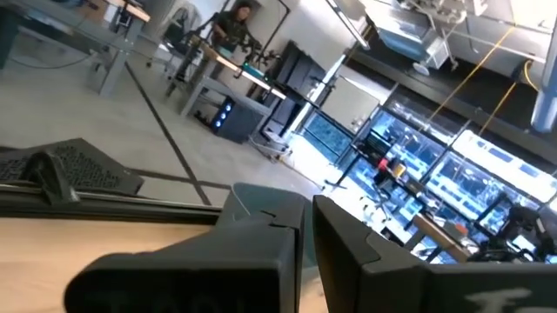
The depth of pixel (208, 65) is 132.3 inches.
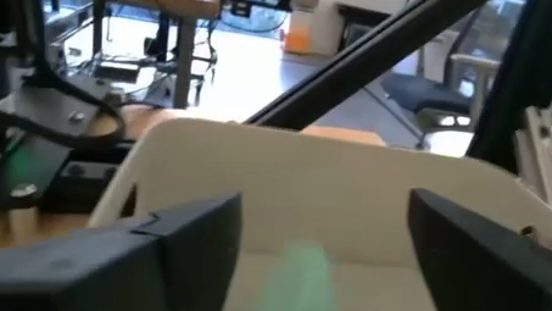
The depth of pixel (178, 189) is 8.1 inches.
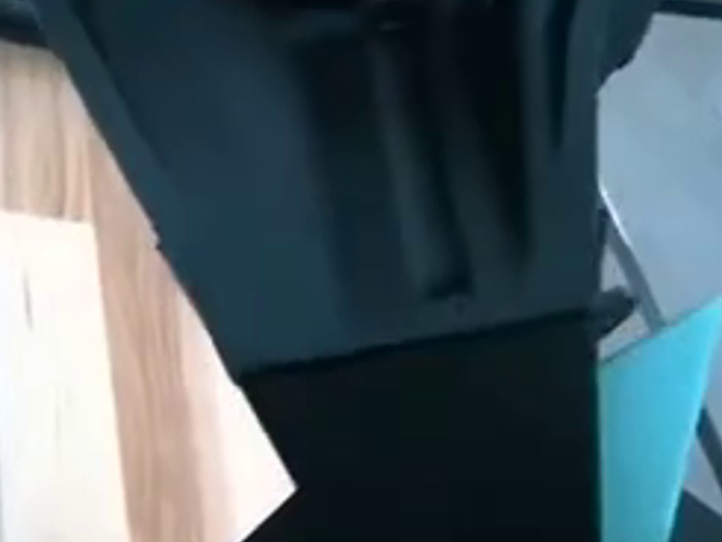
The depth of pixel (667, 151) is 118.0 inches.
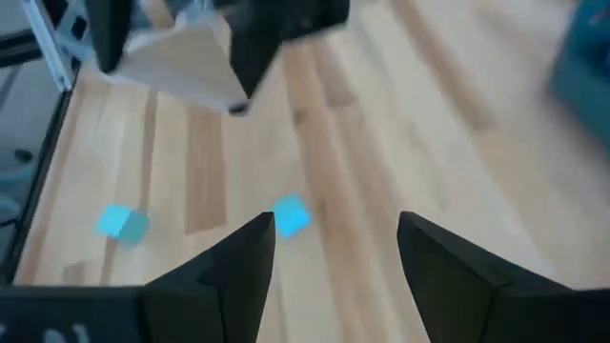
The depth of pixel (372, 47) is 16.6 inches.
